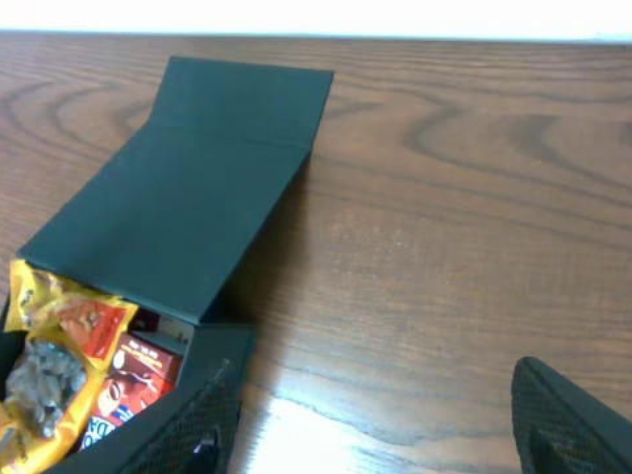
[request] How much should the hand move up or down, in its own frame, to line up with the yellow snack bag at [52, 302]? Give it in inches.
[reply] Go 4.9 inches down.
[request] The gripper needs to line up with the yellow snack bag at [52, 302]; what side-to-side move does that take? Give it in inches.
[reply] About 10.3 inches to the left.
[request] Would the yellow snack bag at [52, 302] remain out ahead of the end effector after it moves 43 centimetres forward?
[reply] Nope.
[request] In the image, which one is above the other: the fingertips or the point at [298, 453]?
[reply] The fingertips appear above the point at [298, 453] in the image.
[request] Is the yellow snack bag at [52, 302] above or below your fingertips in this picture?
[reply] In the picture, the yellow snack bag at [52, 302] is above the fingertips.
